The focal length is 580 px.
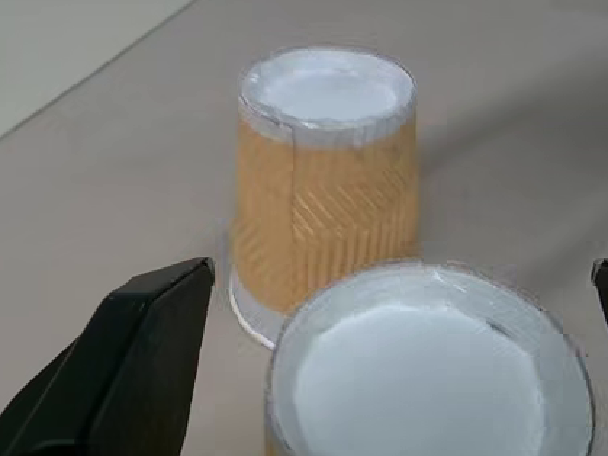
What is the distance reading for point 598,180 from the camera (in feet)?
0.874

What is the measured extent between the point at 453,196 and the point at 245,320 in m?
0.116

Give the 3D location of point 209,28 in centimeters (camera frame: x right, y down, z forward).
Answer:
(-6.6, -14.1, 41.4)

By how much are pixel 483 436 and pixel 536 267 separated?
0.154 metres

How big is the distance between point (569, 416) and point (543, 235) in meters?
0.165

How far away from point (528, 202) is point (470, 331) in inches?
6.91

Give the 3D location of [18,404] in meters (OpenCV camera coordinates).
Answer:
(-0.032, 0.020, 0.065)

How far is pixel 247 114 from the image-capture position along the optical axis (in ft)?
0.523

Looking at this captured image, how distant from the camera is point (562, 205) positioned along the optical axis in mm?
253

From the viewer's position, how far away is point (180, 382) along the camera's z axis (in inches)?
3.51

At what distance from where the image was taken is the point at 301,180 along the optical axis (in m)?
0.155

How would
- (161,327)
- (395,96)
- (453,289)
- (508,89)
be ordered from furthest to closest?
(508,89), (395,96), (453,289), (161,327)

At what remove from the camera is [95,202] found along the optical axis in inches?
10.31

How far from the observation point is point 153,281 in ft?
0.281

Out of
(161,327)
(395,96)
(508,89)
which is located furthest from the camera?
(508,89)

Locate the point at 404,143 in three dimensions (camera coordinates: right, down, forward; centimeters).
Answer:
(2.8, -2.4, 16.1)

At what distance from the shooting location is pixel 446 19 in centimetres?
42.2

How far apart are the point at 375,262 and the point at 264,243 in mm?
34

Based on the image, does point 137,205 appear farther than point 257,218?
Yes

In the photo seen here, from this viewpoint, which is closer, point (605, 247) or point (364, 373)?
point (364, 373)

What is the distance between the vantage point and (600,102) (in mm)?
327

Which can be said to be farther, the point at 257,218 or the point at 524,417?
the point at 257,218

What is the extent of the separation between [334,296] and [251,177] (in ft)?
0.233
